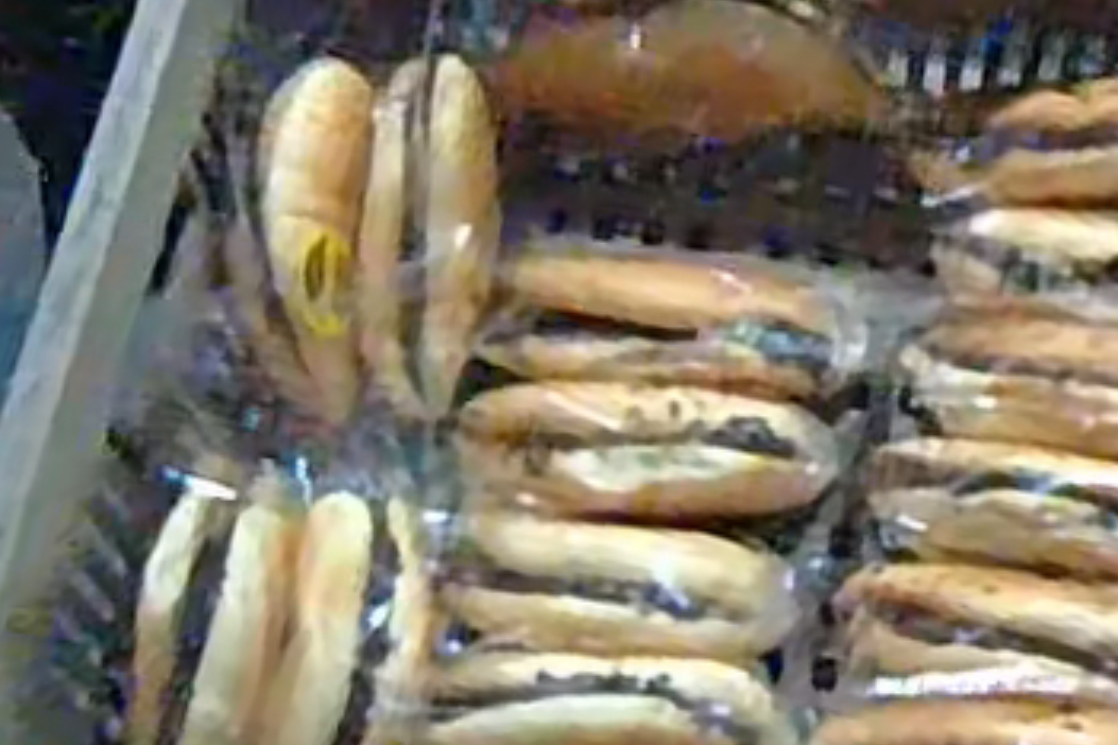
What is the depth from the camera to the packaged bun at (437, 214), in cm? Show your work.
Edges: (444, 52), (414, 419)
Actual span parallel to the image plane ≈ 14.3 cm
Apparent span = √((444 - 414)² + (419 - 52)²) = 368 px
Focal length ≈ 1780 px
Distance from the camera = focal length × actual span / apparent span = 1780 × 14.3 / 368 = 69.2 cm
